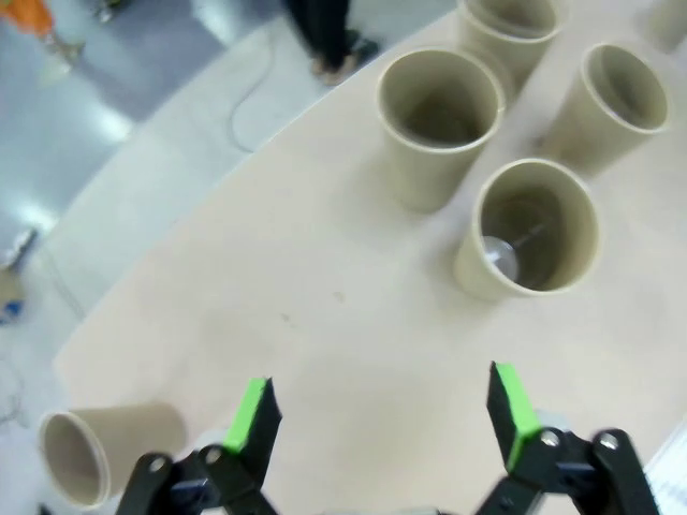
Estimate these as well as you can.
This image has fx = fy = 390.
Can you tell me whether pixel 205,476 or pixel 414,414 is closer to the camera? pixel 205,476
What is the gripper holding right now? The gripper isn't holding anything.
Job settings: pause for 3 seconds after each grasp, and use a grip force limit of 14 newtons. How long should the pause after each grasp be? 3 seconds
Say how far pixel 234,83 is from the lone cup at pixel 91,470. Roughly is fine. 158 centimeters
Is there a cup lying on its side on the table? Yes, at the lower left
How much farther into the scene does pixel 234,83 lie than the lone cup at pixel 91,470? Roughly is fine. 122 centimeters
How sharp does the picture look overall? Soft and slightly blurry
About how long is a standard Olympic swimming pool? 50 metres
